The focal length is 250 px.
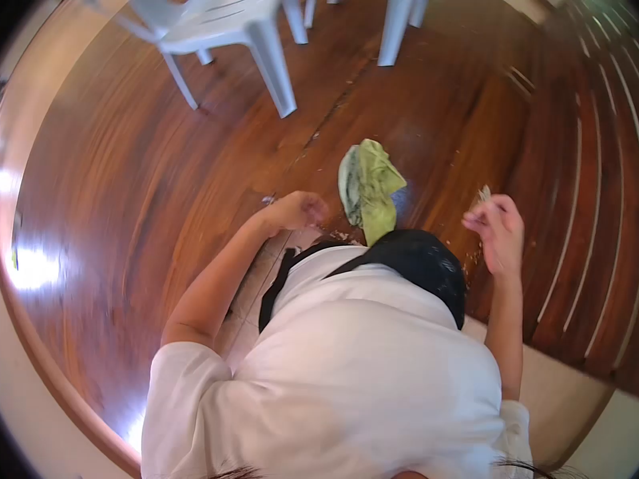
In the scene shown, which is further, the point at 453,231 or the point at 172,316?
the point at 453,231

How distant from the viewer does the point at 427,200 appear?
81.2 cm

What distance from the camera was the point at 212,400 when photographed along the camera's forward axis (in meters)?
0.150

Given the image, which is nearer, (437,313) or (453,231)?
(437,313)

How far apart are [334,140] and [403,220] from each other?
1.200ft

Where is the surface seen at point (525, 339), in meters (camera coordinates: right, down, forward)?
(0.493, 0.243, 0.401)

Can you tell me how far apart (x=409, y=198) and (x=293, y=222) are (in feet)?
1.830

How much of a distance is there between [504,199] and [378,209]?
1.639ft

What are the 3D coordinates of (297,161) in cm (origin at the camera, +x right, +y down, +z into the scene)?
(-7.9, -27.0, 82.1)

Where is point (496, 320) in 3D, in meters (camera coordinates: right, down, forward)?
(0.266, 0.123, 0.286)

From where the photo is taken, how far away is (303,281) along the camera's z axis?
38.4 centimetres

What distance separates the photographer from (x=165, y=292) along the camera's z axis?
81.6cm

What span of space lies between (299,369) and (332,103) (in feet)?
2.942

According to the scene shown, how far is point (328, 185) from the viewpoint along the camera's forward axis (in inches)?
31.90

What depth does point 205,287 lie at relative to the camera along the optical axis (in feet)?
1.024

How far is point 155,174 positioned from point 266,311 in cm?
83.8

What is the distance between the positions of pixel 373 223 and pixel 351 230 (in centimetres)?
7.6

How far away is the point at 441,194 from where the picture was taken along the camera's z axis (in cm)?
82.1

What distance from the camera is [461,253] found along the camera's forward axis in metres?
0.810

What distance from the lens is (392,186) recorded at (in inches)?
31.48
